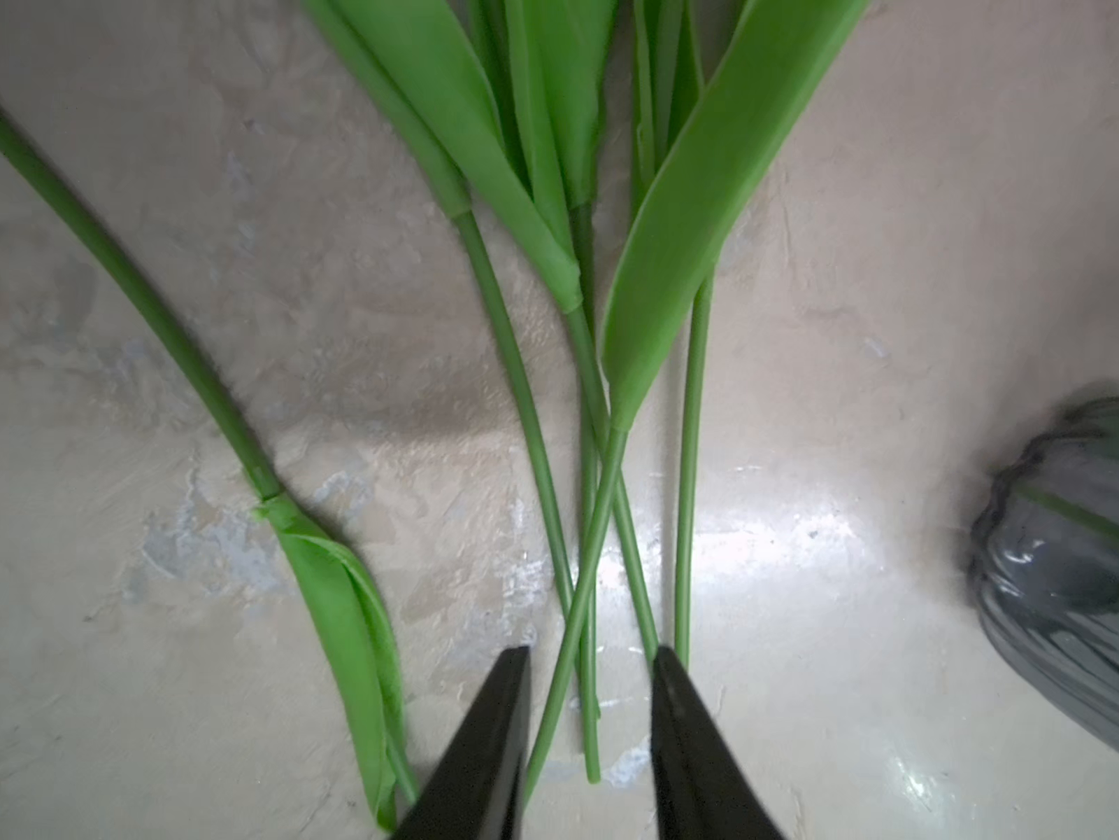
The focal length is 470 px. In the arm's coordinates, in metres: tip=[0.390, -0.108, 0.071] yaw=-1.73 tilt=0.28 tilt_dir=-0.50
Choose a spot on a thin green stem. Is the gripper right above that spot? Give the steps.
Thin green stem: at (592, 540)
Going straight down, the gripper lands at: (566, 544)
Offset right in the image ≈ 0.007 m
Offset up in the image ≈ 0.007 m
Image right, in the arm's axes = (cos(yaw), sin(yaw)) = (cos(-1.73), sin(-1.73)) = (-0.159, -0.987)
Image up, in the arm's axes = (-sin(yaw), cos(yaw)) = (0.987, -0.159)
Move = offset right * image right + offset up * image up = 0.007 * (-0.159, -0.987) + 0.007 * (0.987, -0.159) = (0.006, -0.008) m
Goal = tip + move = (0.390, -0.108) + (0.006, -0.008) = (0.396, -0.116) m
Length of the move = sqrt(0.006^2 + (-0.008)^2) = 0.010 m
Lined up (within 0.02 m)? 0.010 < 0.02, so yes
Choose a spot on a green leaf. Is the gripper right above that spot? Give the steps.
Green leaf: at (415, 39)
Going straight down, the gripper lands at: (566, 544)
Offset right in the image ≈ -0.030 m
Offset up in the image ≈ 0.115 m
Image right, in the arm's axes = (cos(yaw), sin(yaw)) = (cos(-1.73), sin(-1.73)) = (-0.159, -0.987)
Image up, in the arm's axes = (-sin(yaw), cos(yaw)) = (0.987, -0.159)
Move = offset right * image right + offset up * image up = -0.030 * (-0.159, -0.987) + 0.115 * (0.987, -0.159) = (0.118, 0.011) m
Goal = tip + move = (0.390, -0.108) + (0.118, 0.011) = (0.508, -0.097) m
Length of the move = sqrt(0.118^2 + 0.011^2) = 0.119 m
Lined up (within 0.02 m)? 0.119 >= 0.02, so no
